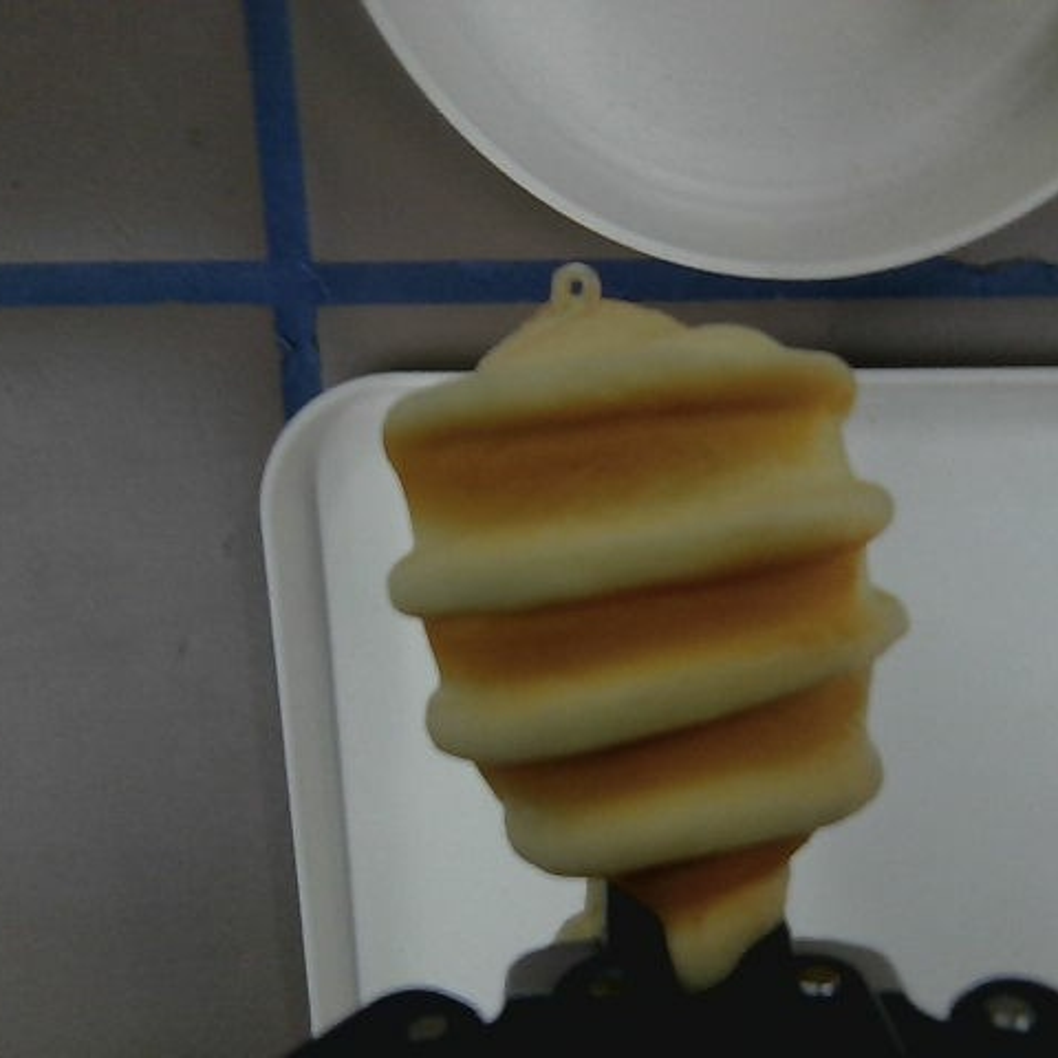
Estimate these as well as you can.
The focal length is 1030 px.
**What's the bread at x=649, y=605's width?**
7.1 cm

